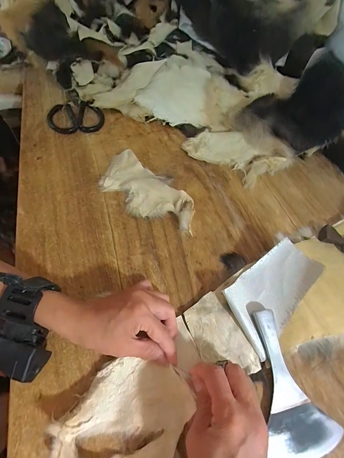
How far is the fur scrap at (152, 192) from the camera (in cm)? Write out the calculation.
Opposite edges: (105, 171), (192, 234)
Real span ≈ 18.0 cm
Apparent span = √((192 − 105)² + (234 − 171)²) = 107 px
Focal length ≈ 220 px
Distance from the camera = focal length × real span ÷ apparent span = 220 × 18.0 ÷ 107 = 37.0 cm
